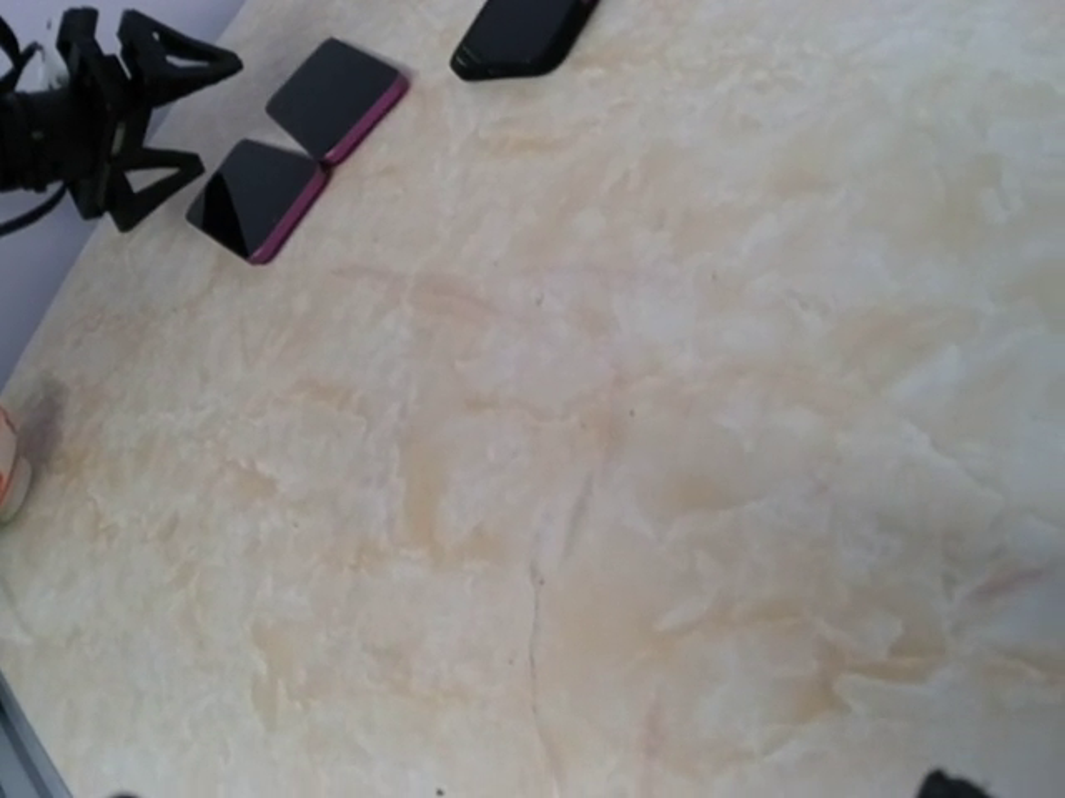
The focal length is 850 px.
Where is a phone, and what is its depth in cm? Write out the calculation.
Pixel: (341, 92)
Endpoints: (296, 140), (374, 57)
Apparent size = √((374 - 296)² + (140 - 57)²) = 114 px
True size ≈ 7.0 cm
Depth = focal length × true size / apparent size = 850 × 7.0 / 114 = 52.2 cm
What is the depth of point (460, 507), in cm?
30.6
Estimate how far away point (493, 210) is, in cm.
37.3
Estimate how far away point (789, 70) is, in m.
0.309
